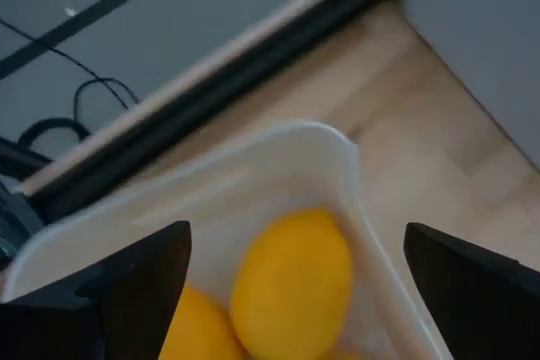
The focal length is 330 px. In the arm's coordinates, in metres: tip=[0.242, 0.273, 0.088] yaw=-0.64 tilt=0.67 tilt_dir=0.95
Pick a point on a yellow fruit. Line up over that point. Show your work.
Yellow fruit: pixel (293, 286)
Where the gripper would land: (298, 252)
Offset right in the picture ≈ -0.003 m
Offset up in the picture ≈ -0.015 m
Picture right, in the arm's axes = (cos(yaw), sin(yaw)) = (cos(-0.64), sin(-0.64)) = (0.802, -0.597)
Picture up, in the arm's axes = (-sin(yaw), cos(yaw)) = (0.597, 0.802)
Move = offset right × picture right + offset up × picture up = -0.003 × (0.802, -0.597) + (-0.015) × (0.597, 0.802) = (-0.011, -0.010) m
Target = tip + move = (0.242, 0.273) + (-0.011, -0.010) = (0.231, 0.263) m
Distance to move = √((-0.011)² + (-0.010)²) = 0.015 m
Lined up before moving (within 0.02 m)? 0.015 < 0.02, so yes
